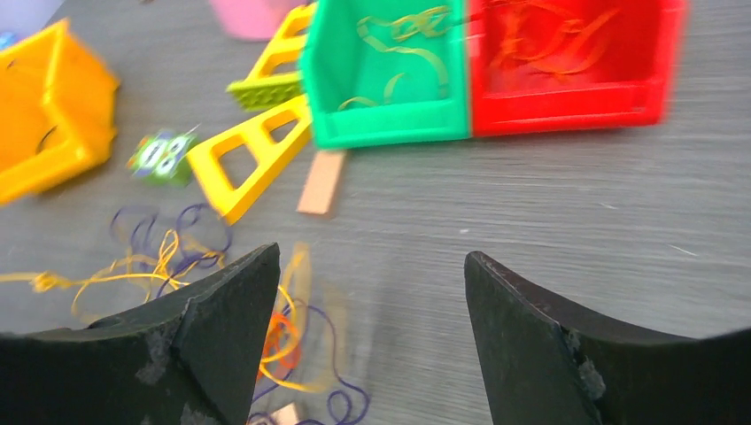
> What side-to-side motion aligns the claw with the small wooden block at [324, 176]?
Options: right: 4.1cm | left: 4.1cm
left: 4.1cm
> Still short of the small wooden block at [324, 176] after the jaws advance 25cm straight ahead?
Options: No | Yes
No
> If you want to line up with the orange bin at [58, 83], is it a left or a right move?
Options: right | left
left
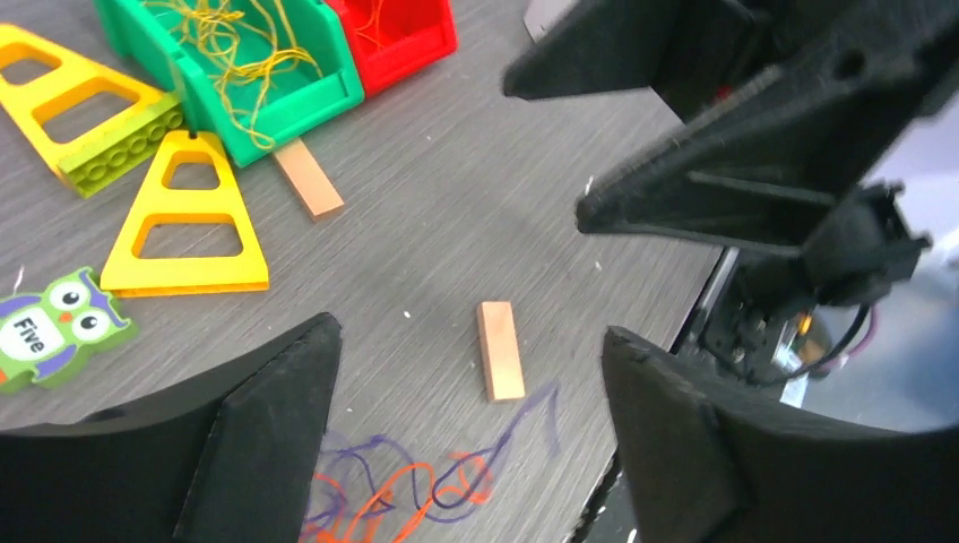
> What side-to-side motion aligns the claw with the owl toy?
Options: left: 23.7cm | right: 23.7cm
left: 23.7cm
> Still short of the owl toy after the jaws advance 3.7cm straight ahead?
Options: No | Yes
Yes
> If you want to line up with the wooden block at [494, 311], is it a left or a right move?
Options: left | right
right
